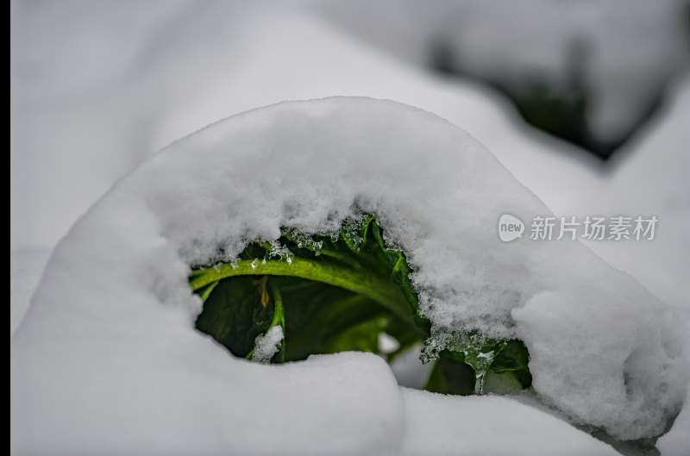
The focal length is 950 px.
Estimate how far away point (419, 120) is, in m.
0.37
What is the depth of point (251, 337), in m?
0.38
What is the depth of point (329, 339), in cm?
46.3
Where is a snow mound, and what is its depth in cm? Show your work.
Location: (311, 185)
Edges: (32, 304), (637, 284)
Apparent span = √((637 - 32)² + (304 - 284)²) = 605 px
Real span ≈ 22.4 cm
Distance = focal length × real span / apparent span = 950 × 22.4 / 605 = 35.2 cm
